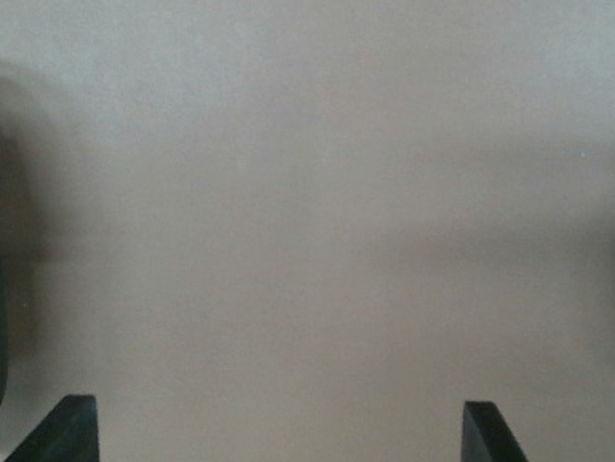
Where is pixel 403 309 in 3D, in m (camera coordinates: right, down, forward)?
(0.097, 0.079, 0.631)

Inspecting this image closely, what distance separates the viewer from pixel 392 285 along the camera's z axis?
626 mm

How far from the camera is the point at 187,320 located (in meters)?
0.641

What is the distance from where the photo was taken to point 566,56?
1.880 ft

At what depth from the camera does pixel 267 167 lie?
605 millimetres

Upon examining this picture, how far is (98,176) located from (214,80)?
150 millimetres

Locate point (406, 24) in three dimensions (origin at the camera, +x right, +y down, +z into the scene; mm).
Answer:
(93, -194, 572)

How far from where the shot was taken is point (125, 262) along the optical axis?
63.0 cm

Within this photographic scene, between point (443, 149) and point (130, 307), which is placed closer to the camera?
point (443, 149)

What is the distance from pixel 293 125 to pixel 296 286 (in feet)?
0.530

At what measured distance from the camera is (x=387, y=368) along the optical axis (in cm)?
64.5

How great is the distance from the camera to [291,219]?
0.615 metres

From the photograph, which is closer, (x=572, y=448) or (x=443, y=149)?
(x=443, y=149)

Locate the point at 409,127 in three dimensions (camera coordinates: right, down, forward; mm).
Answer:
(99, -100, 591)

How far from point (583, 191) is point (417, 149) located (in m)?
0.169

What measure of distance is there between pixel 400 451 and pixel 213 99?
412 mm

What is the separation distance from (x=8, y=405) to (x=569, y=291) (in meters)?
0.595

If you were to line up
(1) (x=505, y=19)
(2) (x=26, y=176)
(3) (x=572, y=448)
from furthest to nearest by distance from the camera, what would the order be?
(3) (x=572, y=448) → (2) (x=26, y=176) → (1) (x=505, y=19)

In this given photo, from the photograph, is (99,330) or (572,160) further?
(99,330)

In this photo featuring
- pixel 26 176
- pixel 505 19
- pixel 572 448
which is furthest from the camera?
pixel 572 448

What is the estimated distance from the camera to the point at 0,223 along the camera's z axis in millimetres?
625

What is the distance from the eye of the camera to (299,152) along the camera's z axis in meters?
0.601

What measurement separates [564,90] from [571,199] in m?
0.106
